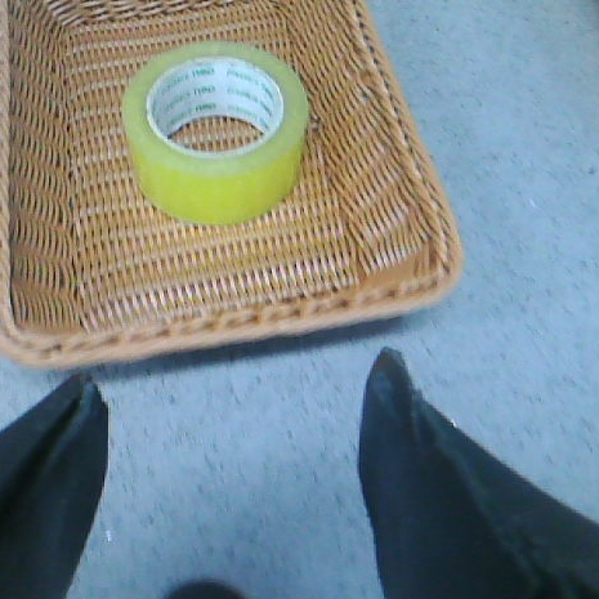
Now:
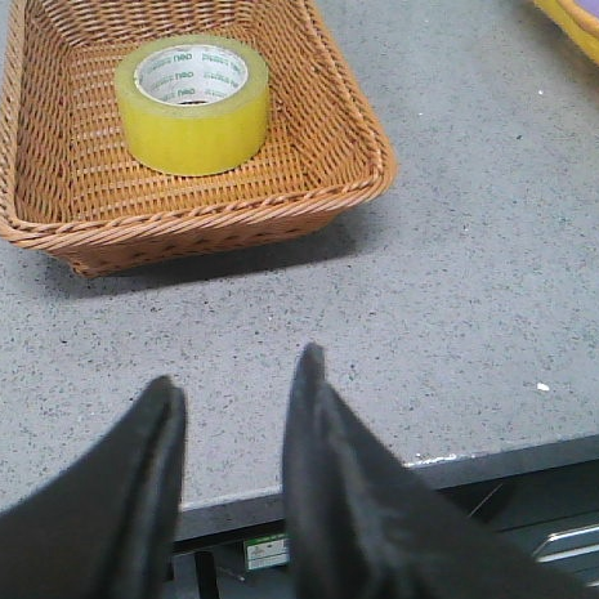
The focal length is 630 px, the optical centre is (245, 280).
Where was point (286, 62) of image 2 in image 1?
[325, 68]
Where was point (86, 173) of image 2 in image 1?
[90, 214]
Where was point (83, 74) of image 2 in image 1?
[80, 67]
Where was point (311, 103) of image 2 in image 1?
[355, 134]
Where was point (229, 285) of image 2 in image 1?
[258, 369]
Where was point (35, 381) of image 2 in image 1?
hidden
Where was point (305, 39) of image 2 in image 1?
[351, 48]
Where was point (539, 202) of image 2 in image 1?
out of view
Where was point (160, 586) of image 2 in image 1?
on the gripper
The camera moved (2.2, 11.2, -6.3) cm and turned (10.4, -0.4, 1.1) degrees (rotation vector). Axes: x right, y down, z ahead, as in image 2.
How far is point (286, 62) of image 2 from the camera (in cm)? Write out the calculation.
Same point in image 1: (325, 68)
Lens distortion: small
Without the rotation = (325, 68) rotated by (-10.4, 0.4, -1.1) degrees = (323, 188)
Disparity in y = 188 - 62 = 126 px
Pixels from centre = 188 - 280 = -92 px
Depth = (focal length * move down - pixels from centre * move ahead) / disparity = (630 * 11.2 - (-92) * (-6.3)) / 126 = (7056 - 579.6) / 126 = 6476.4 / 126 = 51.4 cm
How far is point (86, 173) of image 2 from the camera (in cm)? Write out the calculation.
Same point in image 1: (90, 214)
Lens distortion: small
Without the rotation = (90, 214) rotated by (-10.4, 0.4, -1.1) degrees = (95, 332)
Disparity in y = 332 - 173 = 159 px
Pixels from centre = 332 - 280 = 52 px
Depth = (focal length * move down - pixels from centre * move ahead) / disparity = (630 * 11.2 - 52 * (-6.3)) / 159 = (7056 - (-327.6)) / 159 = 7383.6 / 159 = 46.4 cm
